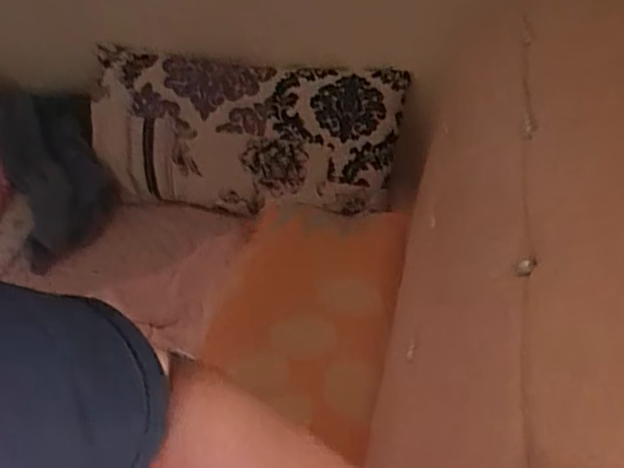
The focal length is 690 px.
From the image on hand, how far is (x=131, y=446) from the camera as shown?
0.325 metres

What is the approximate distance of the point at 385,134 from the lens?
1.287 m

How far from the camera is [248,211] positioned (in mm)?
1337

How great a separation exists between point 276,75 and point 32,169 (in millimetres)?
532

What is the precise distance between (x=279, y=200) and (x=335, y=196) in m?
0.109

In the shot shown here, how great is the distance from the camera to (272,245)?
1.216 metres

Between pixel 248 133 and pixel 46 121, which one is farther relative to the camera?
pixel 46 121

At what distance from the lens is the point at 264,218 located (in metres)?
1.328

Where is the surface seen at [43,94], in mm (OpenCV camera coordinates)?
(-591, -307, 1513)

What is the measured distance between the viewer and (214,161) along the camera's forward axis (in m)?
1.314

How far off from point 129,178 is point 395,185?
53.3cm

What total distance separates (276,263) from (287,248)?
0.031 metres

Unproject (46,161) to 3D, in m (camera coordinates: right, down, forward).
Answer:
(-0.537, -0.147, 1.390)

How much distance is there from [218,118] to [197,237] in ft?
0.772

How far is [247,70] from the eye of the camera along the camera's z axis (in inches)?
53.09

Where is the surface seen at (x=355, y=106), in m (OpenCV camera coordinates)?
(0.081, -0.236, 1.272)

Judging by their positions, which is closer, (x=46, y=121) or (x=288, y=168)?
(x=288, y=168)

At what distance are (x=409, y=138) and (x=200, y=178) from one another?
409 millimetres

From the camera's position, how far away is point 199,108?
52.25 inches

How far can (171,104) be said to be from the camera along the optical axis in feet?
4.378
